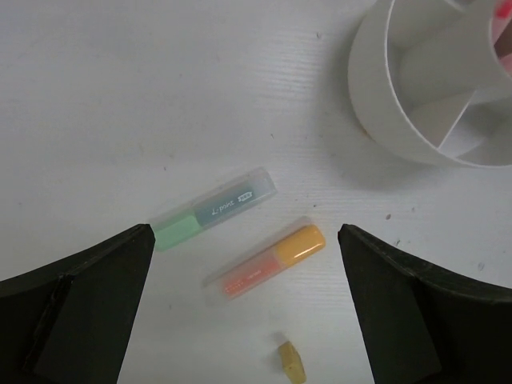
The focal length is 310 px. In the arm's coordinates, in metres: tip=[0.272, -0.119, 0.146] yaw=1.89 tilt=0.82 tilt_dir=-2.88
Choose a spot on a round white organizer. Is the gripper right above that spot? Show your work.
Round white organizer: pixel (430, 86)
Where the gripper would land: (242, 205)
Gap right in the picture ≈ 0.122 m
Gap up in the picture ≈ 0.084 m
Picture right, in the arm's axes = (cos(yaw), sin(yaw)) = (cos(1.89), sin(1.89)) = (-0.314, 0.949)
Picture up, in the arm's axes = (-sin(yaw), cos(yaw)) = (-0.949, -0.314)
Move = gap right × picture right + gap up × picture up = 0.122 × (-0.314, 0.949) + 0.084 × (-0.949, -0.314) = (-0.118, 0.089) m
New position = tip + move = (0.272, -0.119) + (-0.118, 0.089) = (0.154, -0.030) m
Distance to move = √((-0.118)² + 0.089²) = 0.148 m
Lined up (within 0.02 m)? 0.148 ≥ 0.02, so no
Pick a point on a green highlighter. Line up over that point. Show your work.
Green highlighter: pixel (251, 188)
Where the gripper would land: (242, 205)
Gap right in the picture ≈ 0.008 m
Gap up in the picture ≈ 0.014 m
Picture right, in the arm's axes = (cos(yaw), sin(yaw)) = (cos(1.89), sin(1.89)) = (-0.314, 0.949)
Picture up, in the arm's axes = (-sin(yaw), cos(yaw)) = (-0.949, -0.314)
Move = gap right × picture right + gap up × picture up = 0.008 × (-0.314, 0.949) + 0.014 × (-0.949, -0.314) = (-0.016, 0.003) m
New position = tip + move = (0.272, -0.119) + (-0.016, 0.003) = (0.256, -0.116) m
Distance to move = √((-0.016)² + 0.003²) = 0.016 m
Lined up to begin with (within 0.02 m)? 0.016 < 0.02, so yes
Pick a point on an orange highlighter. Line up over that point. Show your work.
Orange highlighter: pixel (305, 242)
Where the gripper would land: (242, 205)
Gap right in the picture ≈ 0.054 m
Gap up in the picture ≈ -0.032 m
Picture right, in the arm's axes = (cos(yaw), sin(yaw)) = (cos(1.89), sin(1.89)) = (-0.314, 0.949)
Picture up, in the arm's axes = (-sin(yaw), cos(yaw)) = (-0.949, -0.314)
Move = gap right × picture right + gap up × picture up = 0.054 × (-0.314, 0.949) + (-0.032) × (-0.949, -0.314) = (0.013, 0.061) m
New position = tip + move = (0.272, -0.119) + (0.013, 0.061) = (0.285, -0.058) m
Distance to move = √(0.013² + 0.061²) = 0.062 m
Lined up to begin with (within 0.02 m)? 0.062 ≥ 0.02, so no
